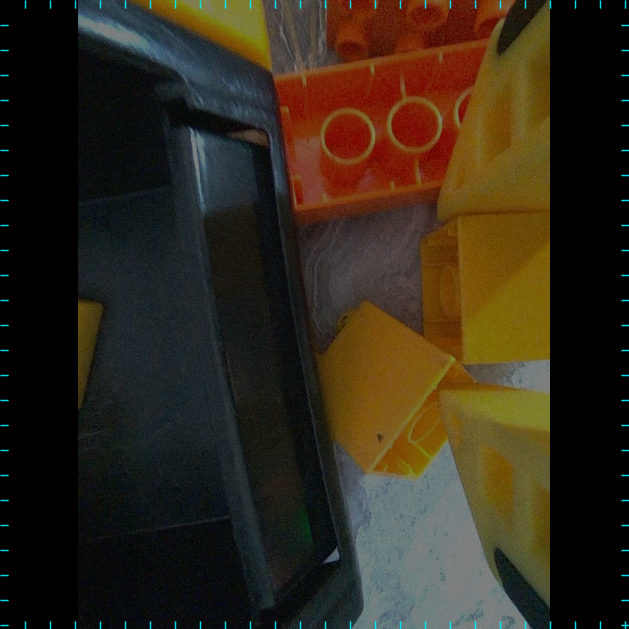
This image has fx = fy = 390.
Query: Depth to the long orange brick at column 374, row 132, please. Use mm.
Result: 90
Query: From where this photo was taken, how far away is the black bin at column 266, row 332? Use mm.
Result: 74
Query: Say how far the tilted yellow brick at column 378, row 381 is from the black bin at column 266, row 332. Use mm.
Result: 33
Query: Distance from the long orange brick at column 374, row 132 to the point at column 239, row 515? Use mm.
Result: 86
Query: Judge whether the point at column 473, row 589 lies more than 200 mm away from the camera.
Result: no
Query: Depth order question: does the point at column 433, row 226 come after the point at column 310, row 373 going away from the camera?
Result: yes
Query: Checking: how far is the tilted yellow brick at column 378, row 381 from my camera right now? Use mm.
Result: 92
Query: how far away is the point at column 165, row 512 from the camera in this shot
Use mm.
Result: 113
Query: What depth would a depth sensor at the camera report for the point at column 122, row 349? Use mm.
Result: 112
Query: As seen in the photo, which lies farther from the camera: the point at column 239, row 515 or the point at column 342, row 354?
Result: point at column 342, row 354
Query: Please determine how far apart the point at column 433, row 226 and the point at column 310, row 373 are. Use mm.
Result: 61
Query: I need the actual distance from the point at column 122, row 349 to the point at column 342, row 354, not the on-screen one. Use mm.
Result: 64
